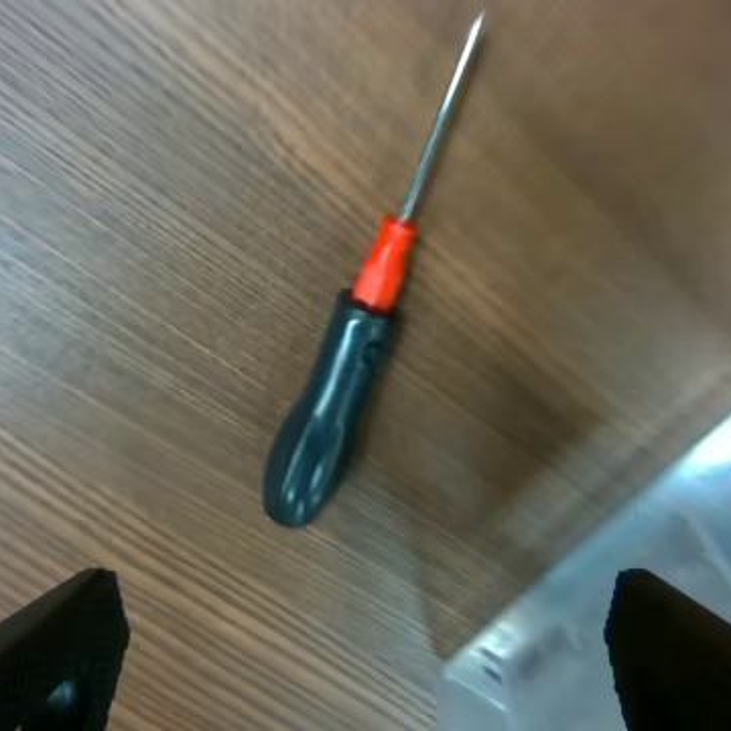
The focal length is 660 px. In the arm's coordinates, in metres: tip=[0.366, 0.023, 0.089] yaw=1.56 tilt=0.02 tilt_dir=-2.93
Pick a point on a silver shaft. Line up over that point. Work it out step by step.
Silver shaft: pixel (474, 37)
Spot straight below the gripper: (372, 349)
Gap right in the picture ≈ 0.024 m
Gap up in the picture ≈ 0.075 m
Picture right, in the arm's axes = (cos(yaw), sin(yaw)) = (cos(1.56), sin(1.56)) = (0.011, 1.000)
Picture up, in the arm's axes = (-sin(yaw), cos(yaw)) = (-1.000, 0.011)
Move = gap right × picture right + gap up × picture up = 0.024 × (0.011, 1.000) + 0.075 × (-1.000, 0.011) = (-0.075, 0.025) m
New position = tip + move = (0.366, 0.023) + (-0.075, 0.025) = (0.291, 0.048) m
Distance to move = √((-0.075)² + 0.025²) = 0.079 m
Lined up before moving (within 0.02 m)? 0.079 ≥ 0.02, so no
